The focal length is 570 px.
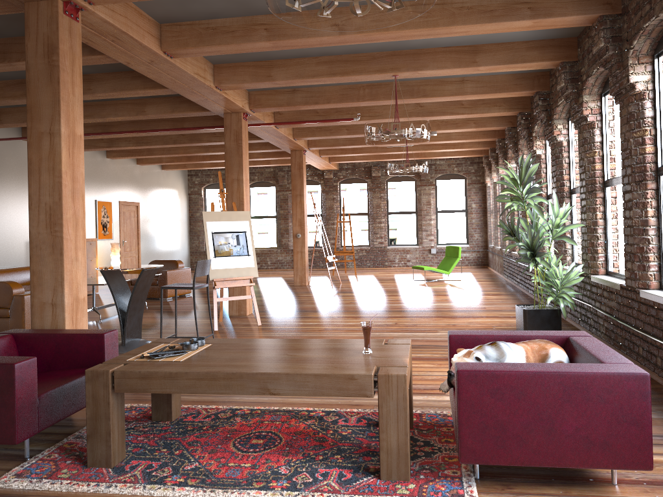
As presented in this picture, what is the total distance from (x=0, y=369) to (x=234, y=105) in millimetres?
5619

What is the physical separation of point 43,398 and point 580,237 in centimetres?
643

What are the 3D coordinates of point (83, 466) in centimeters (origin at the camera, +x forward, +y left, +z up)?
(315, 136, -134)

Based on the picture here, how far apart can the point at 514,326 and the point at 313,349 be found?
14.5 feet

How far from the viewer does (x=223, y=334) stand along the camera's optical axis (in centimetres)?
713

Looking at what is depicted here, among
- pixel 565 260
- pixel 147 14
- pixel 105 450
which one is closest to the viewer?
pixel 105 450

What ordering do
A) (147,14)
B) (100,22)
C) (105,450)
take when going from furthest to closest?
(147,14)
(100,22)
(105,450)

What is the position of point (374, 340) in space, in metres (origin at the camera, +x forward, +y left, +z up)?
(3.72, -0.28, -0.77)

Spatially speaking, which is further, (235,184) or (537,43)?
(235,184)

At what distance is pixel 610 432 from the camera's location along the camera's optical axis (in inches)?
103

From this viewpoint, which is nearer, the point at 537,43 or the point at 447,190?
the point at 537,43

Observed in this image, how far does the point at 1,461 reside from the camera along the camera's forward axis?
10.8ft

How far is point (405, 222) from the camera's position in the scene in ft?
57.8

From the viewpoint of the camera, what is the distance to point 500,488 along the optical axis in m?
2.79

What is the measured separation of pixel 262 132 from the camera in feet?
34.5

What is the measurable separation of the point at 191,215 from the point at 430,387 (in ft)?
49.4

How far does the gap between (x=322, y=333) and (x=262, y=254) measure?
11309 mm

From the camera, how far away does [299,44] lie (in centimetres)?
569

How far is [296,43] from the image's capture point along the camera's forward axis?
223 inches

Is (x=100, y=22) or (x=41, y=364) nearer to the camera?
(x=41, y=364)

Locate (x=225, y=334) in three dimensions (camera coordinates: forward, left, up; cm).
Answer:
(717, 132, -140)

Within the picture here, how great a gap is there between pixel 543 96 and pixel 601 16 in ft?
9.62

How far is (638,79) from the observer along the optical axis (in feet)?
16.2
